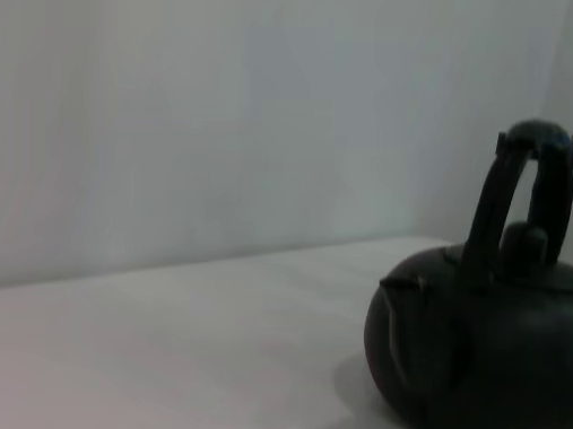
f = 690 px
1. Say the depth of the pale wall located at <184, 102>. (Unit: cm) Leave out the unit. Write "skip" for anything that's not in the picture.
52.9
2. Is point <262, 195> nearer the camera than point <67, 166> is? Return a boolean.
false
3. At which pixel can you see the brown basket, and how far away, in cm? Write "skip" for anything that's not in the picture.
skip
